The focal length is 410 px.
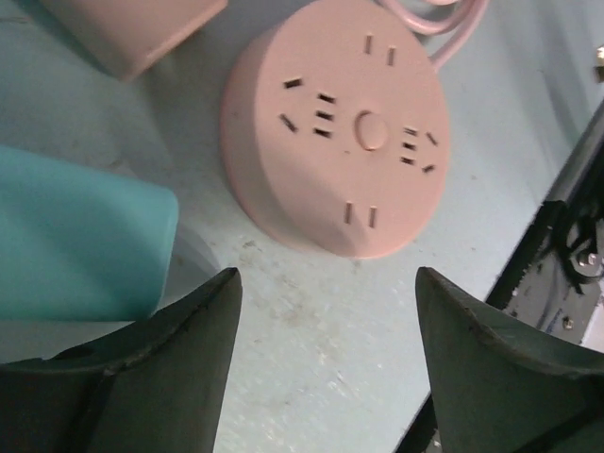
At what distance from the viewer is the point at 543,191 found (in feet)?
0.978

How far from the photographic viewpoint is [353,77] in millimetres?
152

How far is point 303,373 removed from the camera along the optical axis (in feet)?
0.592

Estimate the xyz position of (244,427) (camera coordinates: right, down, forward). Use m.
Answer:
(-0.023, 0.082, 0.166)

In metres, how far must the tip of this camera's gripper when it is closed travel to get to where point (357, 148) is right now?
0.049

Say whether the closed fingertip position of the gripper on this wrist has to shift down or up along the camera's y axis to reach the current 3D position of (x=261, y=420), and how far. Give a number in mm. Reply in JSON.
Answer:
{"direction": "down", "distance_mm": 63}

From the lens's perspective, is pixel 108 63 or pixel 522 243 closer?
pixel 108 63

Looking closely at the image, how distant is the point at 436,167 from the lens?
181 mm

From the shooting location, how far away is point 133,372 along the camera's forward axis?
0.070 metres

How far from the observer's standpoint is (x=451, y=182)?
234 millimetres

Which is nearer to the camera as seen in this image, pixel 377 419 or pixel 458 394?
pixel 458 394

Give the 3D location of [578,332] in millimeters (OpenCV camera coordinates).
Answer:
(241, 92, 331)

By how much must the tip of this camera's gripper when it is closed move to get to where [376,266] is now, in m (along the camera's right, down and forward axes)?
(0.028, 0.002, 0.054)

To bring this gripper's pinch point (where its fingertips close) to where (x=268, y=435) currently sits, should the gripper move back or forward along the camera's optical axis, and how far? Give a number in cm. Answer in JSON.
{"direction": "forward", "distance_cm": 2.3}

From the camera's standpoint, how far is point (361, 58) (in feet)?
0.505

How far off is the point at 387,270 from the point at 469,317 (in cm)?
11.5

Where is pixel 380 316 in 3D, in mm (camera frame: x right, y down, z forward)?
(41, 46, 206)

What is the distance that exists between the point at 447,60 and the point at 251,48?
0.377ft

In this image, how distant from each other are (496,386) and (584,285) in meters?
0.323

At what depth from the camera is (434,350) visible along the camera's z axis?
11.9cm

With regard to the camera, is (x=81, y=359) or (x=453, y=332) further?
(x=453, y=332)

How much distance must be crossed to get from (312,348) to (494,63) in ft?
0.698

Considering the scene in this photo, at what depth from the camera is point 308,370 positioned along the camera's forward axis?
0.182 metres

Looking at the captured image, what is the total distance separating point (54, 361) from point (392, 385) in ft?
0.588

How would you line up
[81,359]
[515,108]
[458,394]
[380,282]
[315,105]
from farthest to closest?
[515,108] > [380,282] > [315,105] > [458,394] > [81,359]

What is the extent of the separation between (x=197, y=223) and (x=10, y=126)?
0.199 feet

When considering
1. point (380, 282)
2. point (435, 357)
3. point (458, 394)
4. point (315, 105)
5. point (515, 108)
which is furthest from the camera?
point (515, 108)
